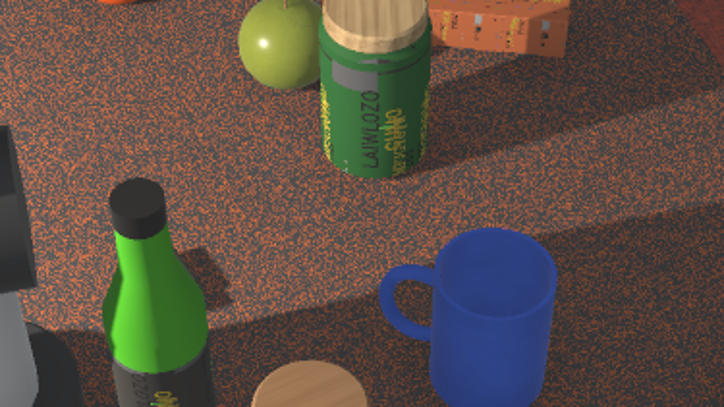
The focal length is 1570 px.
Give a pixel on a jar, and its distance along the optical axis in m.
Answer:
(375, 74), 1.080 m

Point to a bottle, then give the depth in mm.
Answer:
(159, 342), 884 mm

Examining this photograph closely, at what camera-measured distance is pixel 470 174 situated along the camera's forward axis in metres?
1.17

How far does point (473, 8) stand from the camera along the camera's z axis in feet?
4.06

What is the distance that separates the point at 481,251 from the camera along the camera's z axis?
1009 millimetres

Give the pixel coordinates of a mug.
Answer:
(477, 346)

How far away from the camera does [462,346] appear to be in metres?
0.97

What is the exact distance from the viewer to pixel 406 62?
108.1 centimetres

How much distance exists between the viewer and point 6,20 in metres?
1.29

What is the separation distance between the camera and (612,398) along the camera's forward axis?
40.61 inches
